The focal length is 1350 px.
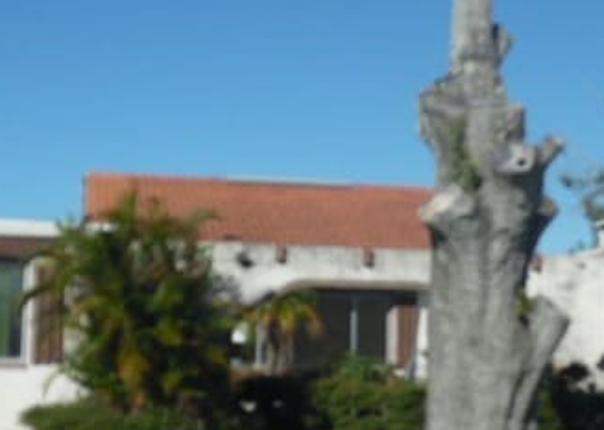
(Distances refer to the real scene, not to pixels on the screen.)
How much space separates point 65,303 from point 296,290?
3198 millimetres

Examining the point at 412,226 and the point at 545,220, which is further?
the point at 412,226

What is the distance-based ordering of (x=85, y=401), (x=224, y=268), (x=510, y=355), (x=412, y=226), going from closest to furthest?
(x=510, y=355), (x=85, y=401), (x=224, y=268), (x=412, y=226)

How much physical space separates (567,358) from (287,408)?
443cm

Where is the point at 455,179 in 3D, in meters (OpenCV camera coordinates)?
(1.39, -0.32, 12.18)

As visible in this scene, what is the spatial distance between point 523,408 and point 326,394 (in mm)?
5995

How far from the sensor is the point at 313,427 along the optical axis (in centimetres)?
1822

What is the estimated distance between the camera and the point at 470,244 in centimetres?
1208

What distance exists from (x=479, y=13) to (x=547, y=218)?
2.05 metres

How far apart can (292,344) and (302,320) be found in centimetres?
87

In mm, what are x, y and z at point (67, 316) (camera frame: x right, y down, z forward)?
(-2841, 1230, 16460)

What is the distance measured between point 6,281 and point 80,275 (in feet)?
8.72

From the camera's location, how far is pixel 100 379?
16.3m

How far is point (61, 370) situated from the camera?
16849 millimetres

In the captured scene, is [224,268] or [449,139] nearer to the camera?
[449,139]

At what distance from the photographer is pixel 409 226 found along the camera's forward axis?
1024 inches

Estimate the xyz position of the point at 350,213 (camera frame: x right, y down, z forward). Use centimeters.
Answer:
(93, -4, 2625)

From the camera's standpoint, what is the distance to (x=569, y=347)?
20078mm

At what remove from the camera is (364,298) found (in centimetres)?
2157

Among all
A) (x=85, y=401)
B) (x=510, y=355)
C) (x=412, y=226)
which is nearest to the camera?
(x=510, y=355)

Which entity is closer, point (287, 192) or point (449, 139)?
point (449, 139)

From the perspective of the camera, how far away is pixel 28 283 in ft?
60.7

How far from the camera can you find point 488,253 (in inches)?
475
